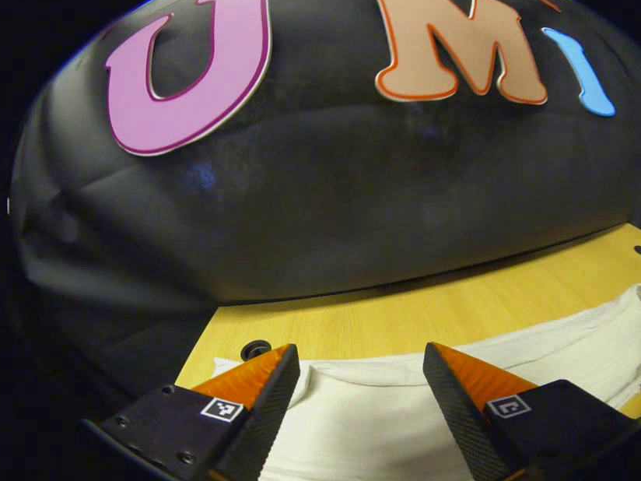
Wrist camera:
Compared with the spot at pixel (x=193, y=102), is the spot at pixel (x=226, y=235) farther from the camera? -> yes
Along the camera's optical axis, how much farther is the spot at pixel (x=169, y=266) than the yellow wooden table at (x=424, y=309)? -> 0.053 meters
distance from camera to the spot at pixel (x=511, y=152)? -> 0.252 meters
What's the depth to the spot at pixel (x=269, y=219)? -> 0.329 meters
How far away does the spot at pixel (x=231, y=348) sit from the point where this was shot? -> 0.344 meters
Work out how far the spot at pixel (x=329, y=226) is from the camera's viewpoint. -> 0.332 meters
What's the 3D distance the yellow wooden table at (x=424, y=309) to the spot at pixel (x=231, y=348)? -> 0.307 meters
